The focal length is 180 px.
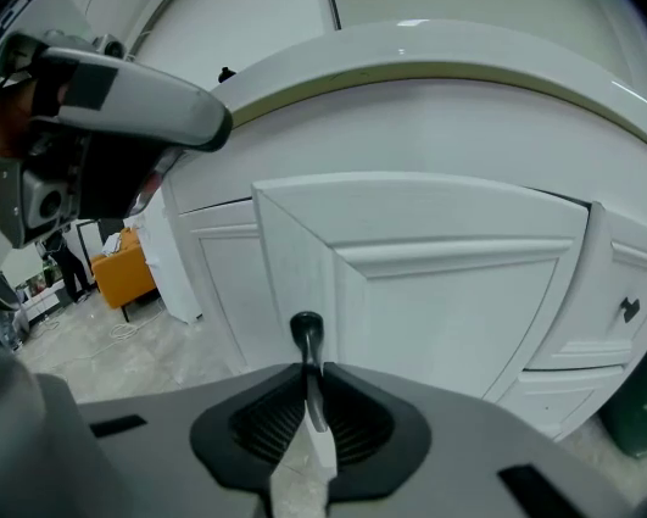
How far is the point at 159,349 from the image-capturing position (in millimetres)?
725

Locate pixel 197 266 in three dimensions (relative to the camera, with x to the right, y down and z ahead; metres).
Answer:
(-0.264, 0.011, 0.339)

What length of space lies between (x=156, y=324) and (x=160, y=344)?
24.8cm

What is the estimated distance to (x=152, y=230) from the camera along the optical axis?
767mm

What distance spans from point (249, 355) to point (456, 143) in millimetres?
507

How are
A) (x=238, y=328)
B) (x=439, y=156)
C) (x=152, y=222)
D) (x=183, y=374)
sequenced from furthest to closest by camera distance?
(x=152, y=222), (x=183, y=374), (x=238, y=328), (x=439, y=156)

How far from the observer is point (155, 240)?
784 mm

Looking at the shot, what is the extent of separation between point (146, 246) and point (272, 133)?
44.93 inches

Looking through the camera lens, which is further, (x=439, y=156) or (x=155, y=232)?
(x=155, y=232)

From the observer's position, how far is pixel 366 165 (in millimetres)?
168

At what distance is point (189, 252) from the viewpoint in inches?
13.21

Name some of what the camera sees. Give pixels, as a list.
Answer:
- small dark rounded knob [306,327]
- white panelled cabinet door [445,306]

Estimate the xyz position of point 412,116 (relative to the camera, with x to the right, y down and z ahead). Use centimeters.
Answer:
(8.0, -12.9, 13.8)

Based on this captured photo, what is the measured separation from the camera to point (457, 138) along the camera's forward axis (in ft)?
0.428

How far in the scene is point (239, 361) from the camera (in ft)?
1.341

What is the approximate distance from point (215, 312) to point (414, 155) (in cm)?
46.2

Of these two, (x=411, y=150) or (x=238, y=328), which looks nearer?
(x=411, y=150)

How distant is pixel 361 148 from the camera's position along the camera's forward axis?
16.5 centimetres
